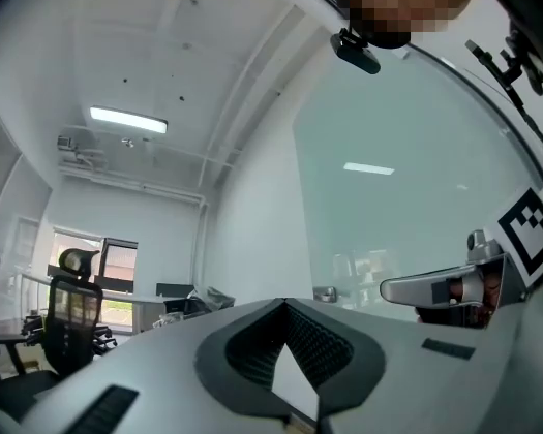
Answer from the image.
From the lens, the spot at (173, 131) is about 2.70 m away.
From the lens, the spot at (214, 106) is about 2.35 m away.
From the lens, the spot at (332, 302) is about 0.60 m away.
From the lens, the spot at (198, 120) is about 2.56 m away.
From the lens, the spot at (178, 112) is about 2.34 m away.
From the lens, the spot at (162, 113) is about 2.29 m away.
